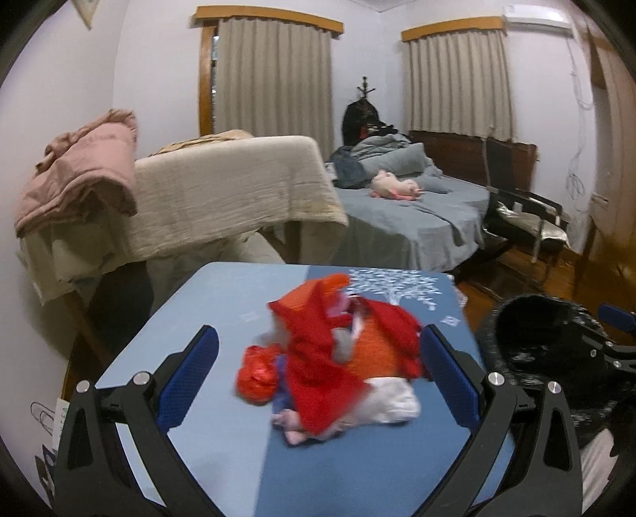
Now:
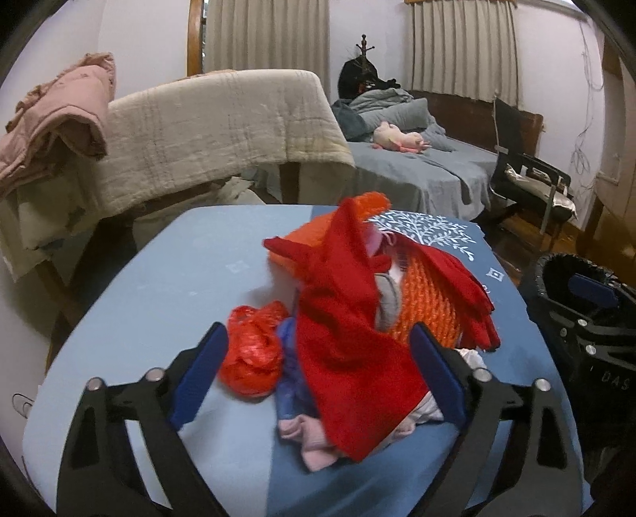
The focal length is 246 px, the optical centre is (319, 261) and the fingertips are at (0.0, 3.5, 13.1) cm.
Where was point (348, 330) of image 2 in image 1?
[315, 362]
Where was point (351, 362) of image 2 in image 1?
[317, 381]
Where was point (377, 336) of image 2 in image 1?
[333, 366]
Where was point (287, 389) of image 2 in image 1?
[280, 396]
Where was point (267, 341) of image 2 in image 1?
[269, 367]
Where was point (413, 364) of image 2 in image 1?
[355, 384]
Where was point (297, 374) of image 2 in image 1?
[286, 387]
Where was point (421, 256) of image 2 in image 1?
[375, 314]
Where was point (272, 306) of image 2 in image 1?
[272, 346]
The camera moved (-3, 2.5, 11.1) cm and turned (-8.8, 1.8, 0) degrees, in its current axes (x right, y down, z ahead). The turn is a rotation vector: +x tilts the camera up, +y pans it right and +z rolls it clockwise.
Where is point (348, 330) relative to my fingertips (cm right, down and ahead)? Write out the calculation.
Match in image 1: (315, 362)
Lens distortion: too large to triangulate
Estimated depth ≈ 14.1 cm
Right of the camera = (x - centre x) × depth / focal length = (348 - 319) × 14.1 / 246 = 1.7 cm
Down from the camera = (y - centre y) × depth / focal length = (330 - 261) × 14.1 / 246 = 4.0 cm
Offset = (right, down, depth) - fingertips = (1.7, 4.0, 14.1) - (0.0, 3.5, 13.1) = (1.7, 0.5, 1.0) cm
Between the fingers? maybe
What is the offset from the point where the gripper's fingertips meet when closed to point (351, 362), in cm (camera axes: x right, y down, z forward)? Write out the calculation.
Match in image 1: (317, 381)
Lens distortion: too large to triangulate
Estimated depth ≈ 14.0 cm
Right of the camera ≈ 2.0 cm
Down from the camera ≈ 6.2 cm
Offset = (right, down, depth) - fingertips = (2.0, 6.2, 14.0) - (0.0, 3.5, 13.1) = (2.0, 2.7, 0.9) cm
Between the fingers? no
